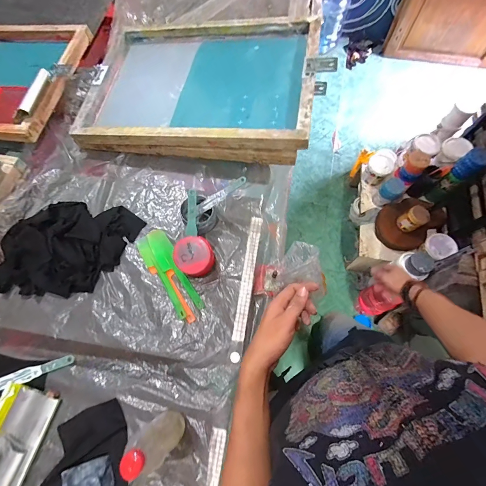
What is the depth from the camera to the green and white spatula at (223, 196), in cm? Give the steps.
Edges: (198, 210), (246, 178)
Physical size parallel to the image plane ≈ 14.6 cm
Apparent size = √((246 - 198)² + (210 - 178)²) = 58 px
Focal length ≈ 280 px
Distance from the camera = focal length × physical size / apparent size = 280 × 14.6 / 58 = 70.5 cm
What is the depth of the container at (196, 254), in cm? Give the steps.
Edges: (172, 256), (215, 257)
Physical size parallel to the image plane ≈ 10.5 cm
Apparent size = √((215 - 172)² + (257 - 256)²) = 43 px
Distance from the camera = focal length × physical size / apparent size = 280 × 10.5 / 43 = 68.4 cm
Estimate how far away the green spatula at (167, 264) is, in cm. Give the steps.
Edges: (158, 229), (200, 310)
Physical size parallel to the image plane ≈ 23.3 cm
Apparent size = √((200 - 158)² + (310 - 229)²) = 91 px
Distance from the camera = focal length × physical size / apparent size = 280 × 23.3 / 91 = 71.7 cm
